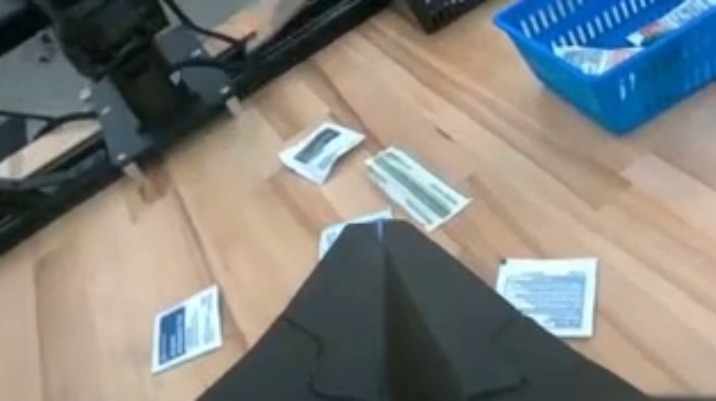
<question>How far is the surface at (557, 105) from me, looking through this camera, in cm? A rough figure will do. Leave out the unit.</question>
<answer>49</answer>
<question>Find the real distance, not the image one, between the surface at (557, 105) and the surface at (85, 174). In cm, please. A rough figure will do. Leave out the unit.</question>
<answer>40</answer>
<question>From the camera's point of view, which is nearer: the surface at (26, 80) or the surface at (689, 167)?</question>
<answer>surface at (689, 167)</answer>
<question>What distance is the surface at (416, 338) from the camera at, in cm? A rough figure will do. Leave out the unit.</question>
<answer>8</answer>
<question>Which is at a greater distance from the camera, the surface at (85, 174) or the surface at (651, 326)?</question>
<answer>surface at (85, 174)</answer>
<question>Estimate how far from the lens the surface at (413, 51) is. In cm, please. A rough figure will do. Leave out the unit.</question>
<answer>61</answer>
